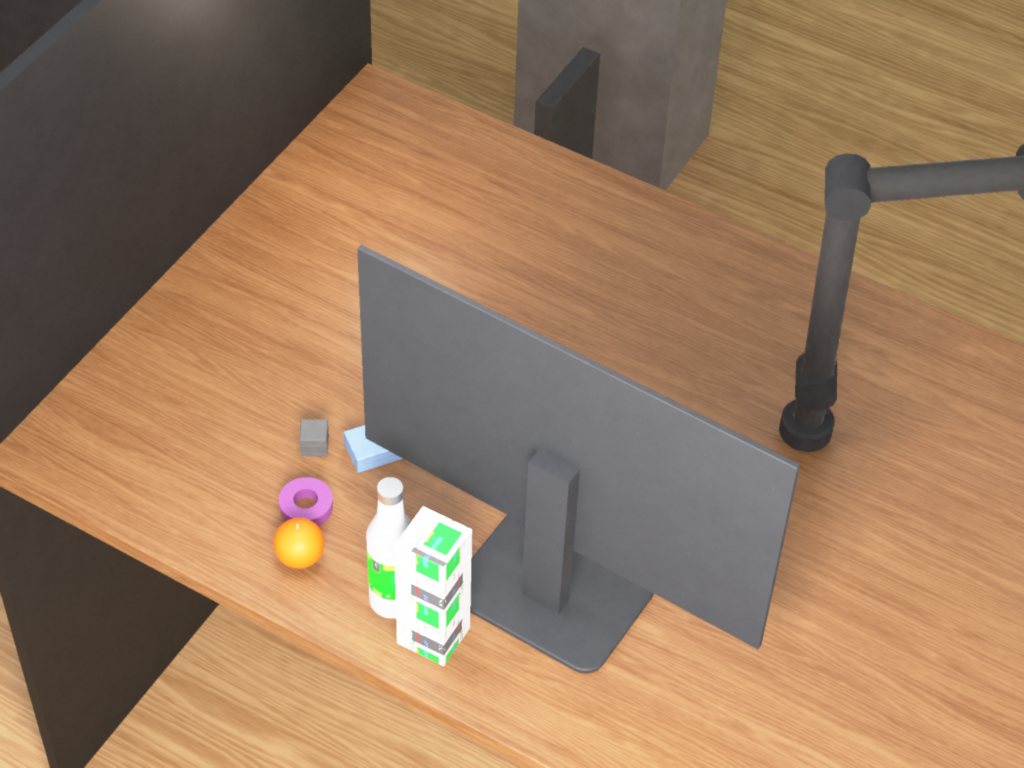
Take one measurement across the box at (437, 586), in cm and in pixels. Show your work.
Physical size ≈ 9.2 cm
Endpoints: (396, 585), (470, 587)
Size in pixels = √((470 - 396)² + (587 - 585)²) = 74 px
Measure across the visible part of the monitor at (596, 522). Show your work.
Physical size ≈ 56.3 cm
Endpoints: (364, 405), (768, 608)
Size in pixels = √((768 - 364)² + (608 - 405)²) = 452 px
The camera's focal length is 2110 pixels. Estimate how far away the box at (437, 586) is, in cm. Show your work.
Depth = focal length · physical size / size in pixels = 2110 · 9.2 / 74 = 262.3 cm
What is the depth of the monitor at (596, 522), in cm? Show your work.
Depth = focal length · physical size / size in pixels = 2110 · 56.3 / 452 = 262.8 cm
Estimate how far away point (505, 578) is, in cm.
266.3
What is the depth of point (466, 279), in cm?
300.2
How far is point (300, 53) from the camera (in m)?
3.077
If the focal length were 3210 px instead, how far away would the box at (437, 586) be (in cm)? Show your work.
Depth = focal length · physical size / size in pixels = 3210 · 9.2 / 74 = 399.1 cm
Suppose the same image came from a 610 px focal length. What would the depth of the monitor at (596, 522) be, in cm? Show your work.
Depth = focal length · physical size / size in pixels = 610 · 56.3 / 452 = 76.0 cm
